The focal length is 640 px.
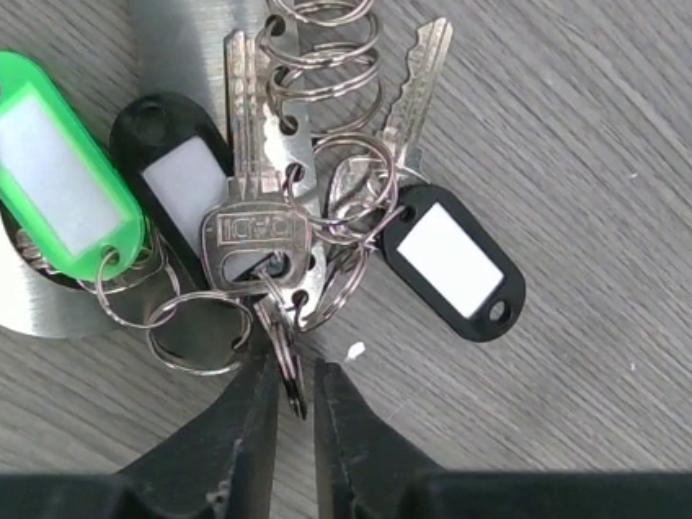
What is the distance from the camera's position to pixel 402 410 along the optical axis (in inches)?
6.40

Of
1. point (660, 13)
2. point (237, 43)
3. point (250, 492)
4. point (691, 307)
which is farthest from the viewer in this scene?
point (691, 307)

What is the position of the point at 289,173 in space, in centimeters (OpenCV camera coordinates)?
(-1.2, -1.8, 13.9)

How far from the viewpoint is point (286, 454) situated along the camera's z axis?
15.6 centimetres

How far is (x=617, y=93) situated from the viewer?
0.531 ft

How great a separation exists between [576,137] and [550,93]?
13 mm

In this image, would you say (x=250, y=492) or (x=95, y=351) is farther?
(x=95, y=351)

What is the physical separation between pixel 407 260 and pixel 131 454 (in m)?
0.08

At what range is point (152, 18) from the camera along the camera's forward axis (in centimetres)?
12.8

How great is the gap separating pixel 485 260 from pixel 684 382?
80 mm

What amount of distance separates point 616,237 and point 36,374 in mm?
145

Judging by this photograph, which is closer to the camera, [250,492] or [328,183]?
[250,492]

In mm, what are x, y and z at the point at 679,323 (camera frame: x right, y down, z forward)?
(93, 18, 182)

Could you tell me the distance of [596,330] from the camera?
0.574 feet

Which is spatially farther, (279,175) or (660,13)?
(660,13)

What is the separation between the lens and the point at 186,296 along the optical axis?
0.445 ft

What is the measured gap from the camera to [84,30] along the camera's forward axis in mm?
125

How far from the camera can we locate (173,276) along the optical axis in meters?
0.14

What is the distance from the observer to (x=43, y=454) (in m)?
0.14

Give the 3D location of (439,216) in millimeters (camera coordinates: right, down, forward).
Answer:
(21, -10, 148)

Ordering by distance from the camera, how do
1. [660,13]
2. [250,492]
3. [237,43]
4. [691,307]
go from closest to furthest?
[250,492] → [237,43] → [660,13] → [691,307]

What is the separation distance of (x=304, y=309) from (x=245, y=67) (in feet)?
0.18

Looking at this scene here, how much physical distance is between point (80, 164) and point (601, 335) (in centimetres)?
13.7
